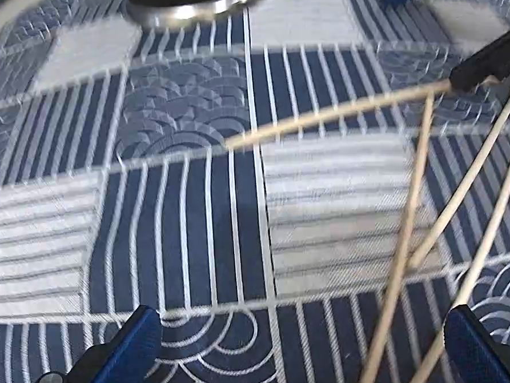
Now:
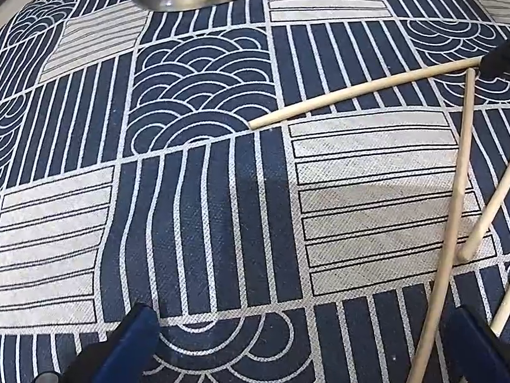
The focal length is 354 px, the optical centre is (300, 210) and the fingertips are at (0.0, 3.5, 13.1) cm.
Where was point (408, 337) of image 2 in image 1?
[360, 338]
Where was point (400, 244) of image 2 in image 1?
[355, 255]
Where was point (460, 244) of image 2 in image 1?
[410, 256]
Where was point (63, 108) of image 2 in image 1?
[55, 115]
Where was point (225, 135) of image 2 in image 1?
[203, 152]
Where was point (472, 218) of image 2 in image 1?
[422, 231]
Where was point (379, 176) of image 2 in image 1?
[339, 194]
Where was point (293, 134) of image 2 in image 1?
[263, 153]
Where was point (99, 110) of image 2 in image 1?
[89, 120]
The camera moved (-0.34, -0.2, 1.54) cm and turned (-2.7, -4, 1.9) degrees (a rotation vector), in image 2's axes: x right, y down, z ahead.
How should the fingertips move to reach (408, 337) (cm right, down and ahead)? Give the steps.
Same point in image 1: (360, 338)
Lens distortion: too large to triangulate
Depth by eye: about 10.4 cm
Right of the camera: about 3.5 cm
Down from the camera: about 4.0 cm
From the fingertips = (right, down, depth) - fingertips = (3.5, 4.0, 10.4) - (0.0, 3.5, 13.1) = (3.5, 0.5, -2.7) cm
Is that point where the fingertips would close? maybe
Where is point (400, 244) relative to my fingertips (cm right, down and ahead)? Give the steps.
Same point in image 1: (355, 255)
Lens distortion: too large to triangulate
Depth by eye: about 11.7 cm
Right of the camera = (x - centre x) * depth / focal length = (400 - 300) * 11.7 / 354 = 3.3 cm
Down from the camera = (y - centre y) * depth / focal length = (244 - 210) * 11.7 / 354 = 1.1 cm
From the fingertips = (right, down, depth) - fingertips = (3.3, 1.1, 11.7) - (0.0, 3.5, 13.1) = (3.3, -2.4, -1.4) cm
Is that point where the fingertips would close? no
